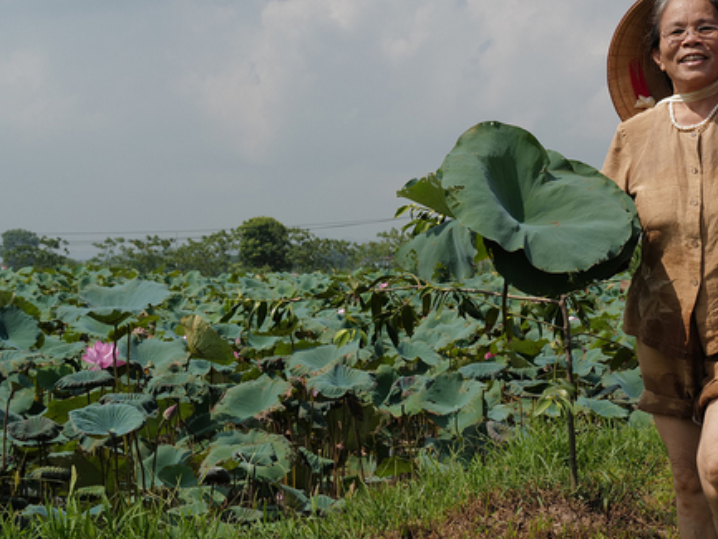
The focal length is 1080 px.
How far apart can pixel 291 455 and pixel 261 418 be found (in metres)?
0.73

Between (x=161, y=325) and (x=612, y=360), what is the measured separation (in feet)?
10.4

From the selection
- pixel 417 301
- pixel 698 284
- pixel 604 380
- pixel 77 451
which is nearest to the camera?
pixel 698 284

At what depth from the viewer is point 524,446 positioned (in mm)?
5123

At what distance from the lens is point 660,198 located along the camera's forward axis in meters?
2.92

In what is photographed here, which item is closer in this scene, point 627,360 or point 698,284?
point 698,284

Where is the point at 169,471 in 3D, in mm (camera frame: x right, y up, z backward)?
(-775, -864, -4996)

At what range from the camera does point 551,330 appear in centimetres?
744

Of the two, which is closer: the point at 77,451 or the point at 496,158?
the point at 496,158

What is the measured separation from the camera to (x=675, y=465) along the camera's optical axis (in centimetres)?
293

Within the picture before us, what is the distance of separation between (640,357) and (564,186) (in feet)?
1.77

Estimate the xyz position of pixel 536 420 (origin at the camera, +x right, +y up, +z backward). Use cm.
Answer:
(92, -78, -554)

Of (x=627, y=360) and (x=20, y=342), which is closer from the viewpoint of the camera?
(x=20, y=342)

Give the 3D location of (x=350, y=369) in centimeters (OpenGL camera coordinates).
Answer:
(-2, -50, -560)

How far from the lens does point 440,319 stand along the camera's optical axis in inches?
276

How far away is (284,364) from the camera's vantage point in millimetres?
6131

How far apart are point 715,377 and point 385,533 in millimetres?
1706

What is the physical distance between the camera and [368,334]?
514cm

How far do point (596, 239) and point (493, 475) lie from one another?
2.13m

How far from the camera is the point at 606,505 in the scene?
13.6 feet

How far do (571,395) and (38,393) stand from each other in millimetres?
2615

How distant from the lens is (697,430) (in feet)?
9.58

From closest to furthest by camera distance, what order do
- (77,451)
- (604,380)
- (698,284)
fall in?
(698,284), (77,451), (604,380)
